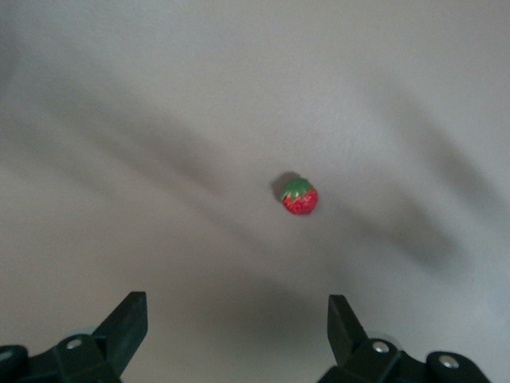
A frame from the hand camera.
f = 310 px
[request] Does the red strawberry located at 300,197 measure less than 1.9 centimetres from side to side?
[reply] no
